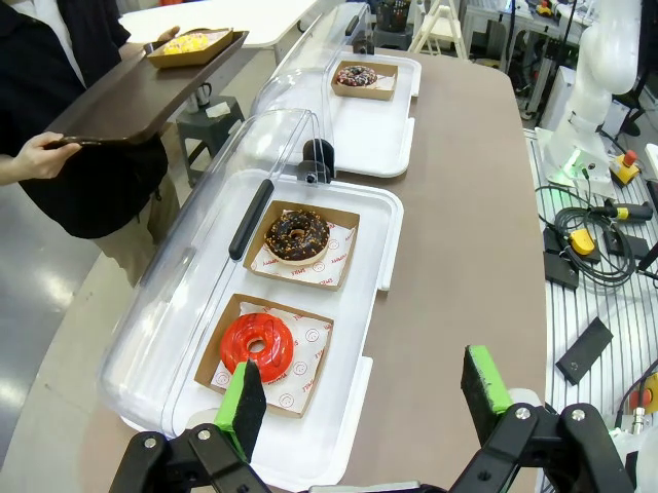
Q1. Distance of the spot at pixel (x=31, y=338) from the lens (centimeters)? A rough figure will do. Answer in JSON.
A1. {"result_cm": 138}

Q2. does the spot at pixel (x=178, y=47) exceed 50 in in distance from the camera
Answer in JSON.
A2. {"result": false}

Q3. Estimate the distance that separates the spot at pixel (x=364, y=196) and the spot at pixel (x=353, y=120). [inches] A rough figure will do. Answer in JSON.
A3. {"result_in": 9}

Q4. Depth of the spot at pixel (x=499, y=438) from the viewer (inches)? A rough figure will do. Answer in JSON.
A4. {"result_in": 3}

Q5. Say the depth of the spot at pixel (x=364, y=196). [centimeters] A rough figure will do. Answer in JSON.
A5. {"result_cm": 59}

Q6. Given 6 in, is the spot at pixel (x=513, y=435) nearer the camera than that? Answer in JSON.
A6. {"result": true}

